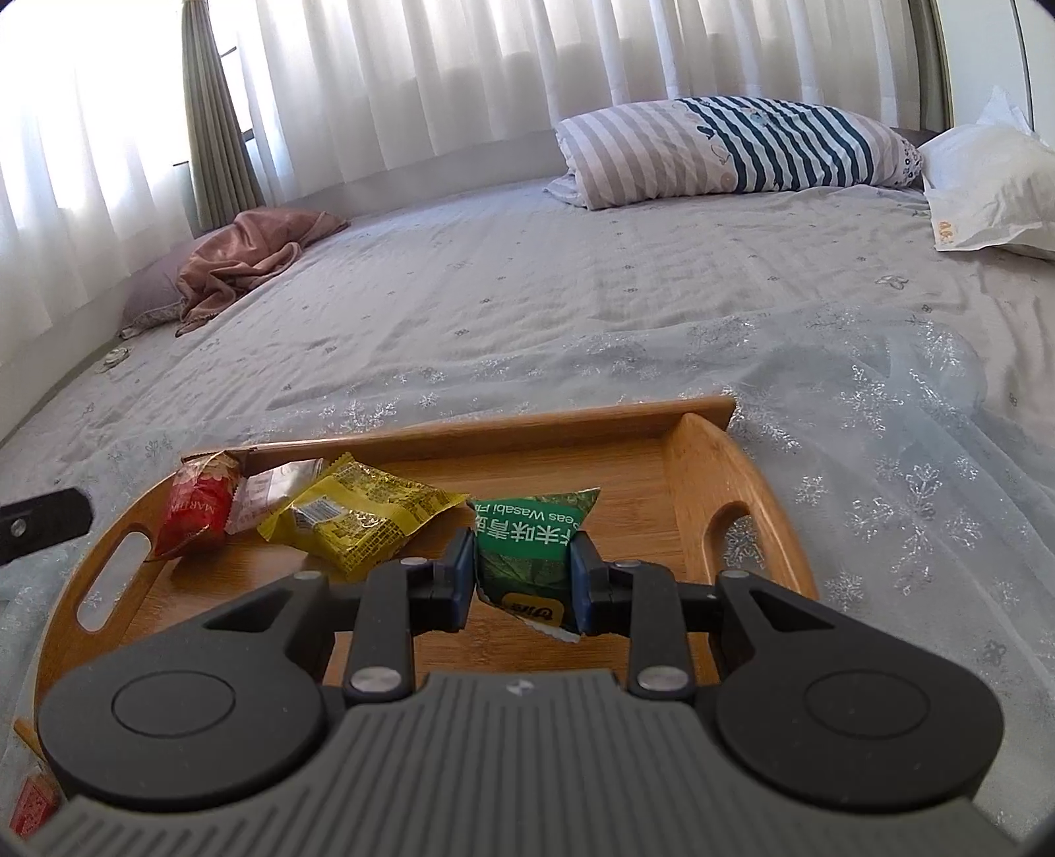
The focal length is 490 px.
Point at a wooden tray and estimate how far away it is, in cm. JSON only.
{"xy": [679, 474], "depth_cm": 22.2}
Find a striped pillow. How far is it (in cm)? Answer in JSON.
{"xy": [732, 148], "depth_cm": 82.3}
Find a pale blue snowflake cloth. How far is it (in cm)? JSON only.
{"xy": [890, 461], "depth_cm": 19.6}
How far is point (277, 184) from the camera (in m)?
1.342
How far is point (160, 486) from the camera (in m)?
0.266
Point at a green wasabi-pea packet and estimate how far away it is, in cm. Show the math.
Position in the image: (527, 554)
Endpoints: (534, 495), (546, 624)
Apparent span = √((546 - 534)² + (624 - 495)²) = 130 px
Actual span ≈ 3.6 cm
Depth = focal length × actual span / apparent span = 490 × 3.6 / 130 = 13.6 cm
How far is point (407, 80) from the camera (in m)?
1.172
